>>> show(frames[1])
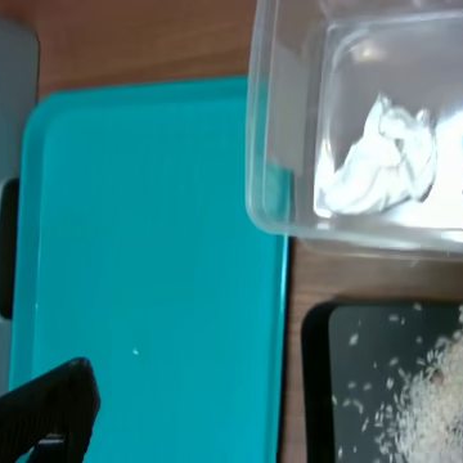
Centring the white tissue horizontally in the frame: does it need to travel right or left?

left

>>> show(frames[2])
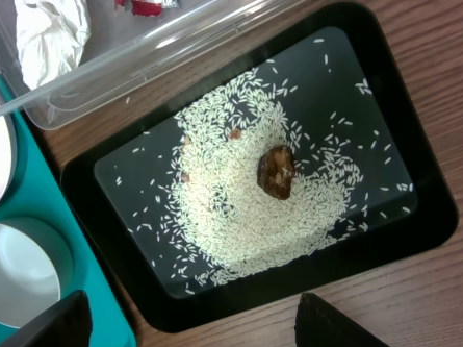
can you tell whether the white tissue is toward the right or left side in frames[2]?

left

